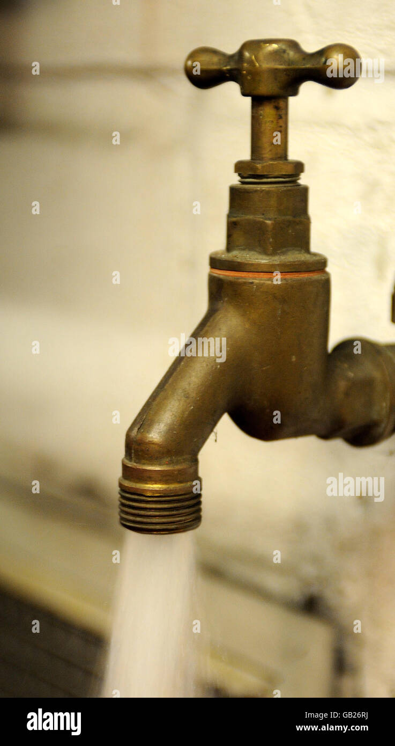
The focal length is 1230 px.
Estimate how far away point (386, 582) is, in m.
0.509
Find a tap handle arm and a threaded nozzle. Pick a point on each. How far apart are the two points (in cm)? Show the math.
Tap handle arm: at (273, 67), depth ≈ 39.2 cm
Threaded nozzle: at (159, 512), depth ≈ 38.7 cm
Gap across the image ≈ 14.6 cm
Depth gap = 39.2 - 38.7 = 0.5 cm
Total distance = sqrt(gap across the image^2 + depth gap^2) = sqrt(14.6^2 + 0.5^2) = 14.6 cm
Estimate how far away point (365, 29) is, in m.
0.485
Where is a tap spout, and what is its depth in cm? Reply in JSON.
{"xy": [179, 429], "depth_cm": 38.9}
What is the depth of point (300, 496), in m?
0.538
